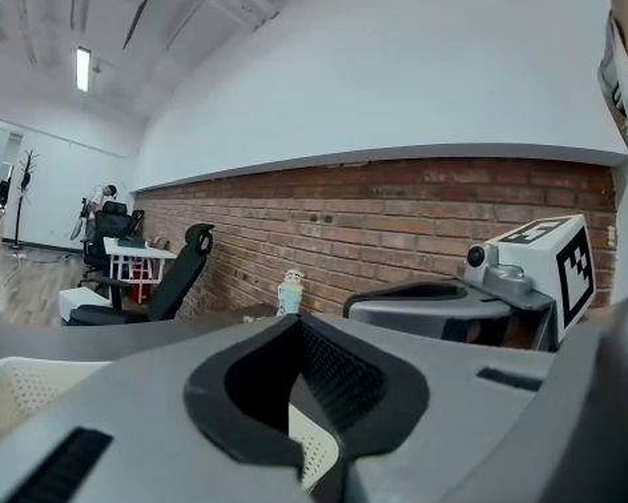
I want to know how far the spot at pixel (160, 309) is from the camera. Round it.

87 centimetres

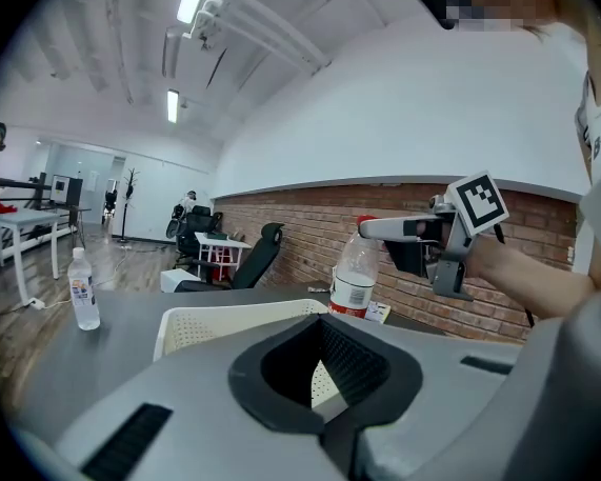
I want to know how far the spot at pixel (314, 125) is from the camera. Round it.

113 centimetres

